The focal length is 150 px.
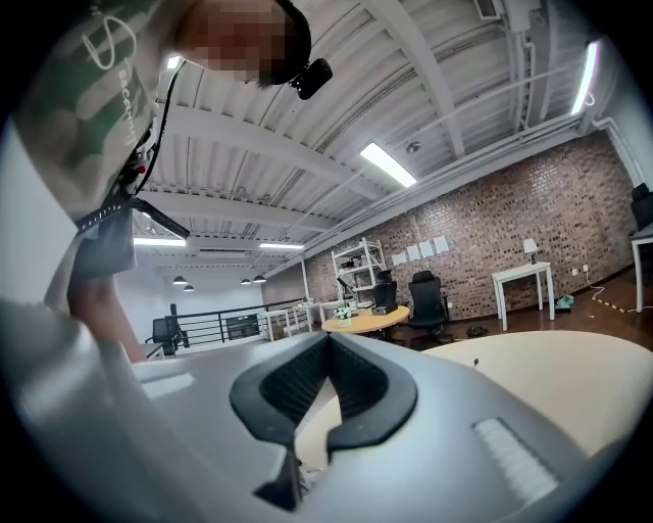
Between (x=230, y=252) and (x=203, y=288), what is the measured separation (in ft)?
5.307

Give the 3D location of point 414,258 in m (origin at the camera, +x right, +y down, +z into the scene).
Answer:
(1.656, 0.036, 2.832)

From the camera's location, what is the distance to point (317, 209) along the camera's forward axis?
3.539 m

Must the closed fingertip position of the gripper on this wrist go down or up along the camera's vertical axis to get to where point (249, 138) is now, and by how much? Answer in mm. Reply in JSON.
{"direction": "up", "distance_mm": 1252}

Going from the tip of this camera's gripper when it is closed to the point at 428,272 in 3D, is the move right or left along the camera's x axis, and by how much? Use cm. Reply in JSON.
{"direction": "right", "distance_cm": 154.0}

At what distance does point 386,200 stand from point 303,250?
328.5 cm

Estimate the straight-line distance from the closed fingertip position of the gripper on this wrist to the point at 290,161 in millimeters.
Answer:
2018

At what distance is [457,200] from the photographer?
7.227 feet

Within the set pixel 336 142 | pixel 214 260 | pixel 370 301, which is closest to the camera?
pixel 336 142

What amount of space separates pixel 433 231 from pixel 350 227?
1.987 metres

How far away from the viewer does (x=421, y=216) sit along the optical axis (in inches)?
106.99

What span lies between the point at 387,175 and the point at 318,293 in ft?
12.598

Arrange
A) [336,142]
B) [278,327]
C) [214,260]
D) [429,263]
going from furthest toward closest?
[214,260], [278,327], [429,263], [336,142]

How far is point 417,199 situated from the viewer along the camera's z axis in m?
2.686

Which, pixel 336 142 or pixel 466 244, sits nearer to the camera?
pixel 336 142

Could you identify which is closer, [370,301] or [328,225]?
[370,301]

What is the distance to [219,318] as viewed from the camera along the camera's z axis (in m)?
3.515

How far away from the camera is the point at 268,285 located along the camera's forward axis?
18.368ft

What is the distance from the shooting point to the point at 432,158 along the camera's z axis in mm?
2197

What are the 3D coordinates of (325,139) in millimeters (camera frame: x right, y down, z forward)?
(-65, -1535, 1727)

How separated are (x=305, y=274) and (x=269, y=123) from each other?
4.442 metres

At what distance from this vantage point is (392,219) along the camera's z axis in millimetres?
3187

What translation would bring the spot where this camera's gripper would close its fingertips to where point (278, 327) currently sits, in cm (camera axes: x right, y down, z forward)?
(-146.2, 189.8, 383.6)

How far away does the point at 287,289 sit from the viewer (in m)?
5.226

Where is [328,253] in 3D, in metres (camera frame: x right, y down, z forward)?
(-0.087, -0.100, 4.611)

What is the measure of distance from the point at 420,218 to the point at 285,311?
12.769ft

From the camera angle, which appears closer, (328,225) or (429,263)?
(429,263)
